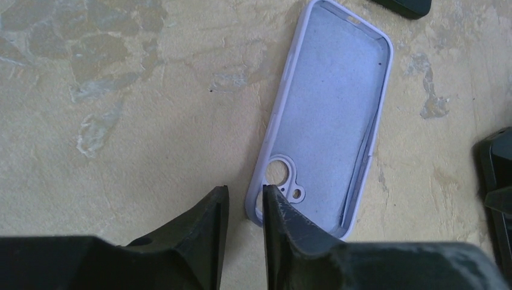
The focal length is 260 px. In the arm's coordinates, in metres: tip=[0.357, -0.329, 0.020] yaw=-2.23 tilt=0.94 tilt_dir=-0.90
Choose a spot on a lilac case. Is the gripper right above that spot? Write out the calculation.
Lilac case: pixel (320, 134)
Where the gripper would land: (242, 190)
Gap right in the image ≈ 0.054 m
Gap up in the image ≈ 0.037 m
Image right, in the arm's axes = (cos(yaw), sin(yaw)) = (cos(-2.23), sin(-2.23)) = (-0.612, -0.790)
Image up, in the arm's axes = (-sin(yaw), cos(yaw)) = (0.790, -0.612)
Move = gap right · image right + gap up · image up = 0.054 · (-0.612, -0.790) + 0.037 · (0.790, -0.612) = (-0.004, -0.065) m
New position = tip + move = (0.357, -0.329) + (-0.004, -0.065) = (0.353, -0.394) m
Length of the move = √((-0.004)² + (-0.065)²) = 0.065 m
Lined up (within 0.02 m)? 0.065 ≥ 0.02, so no
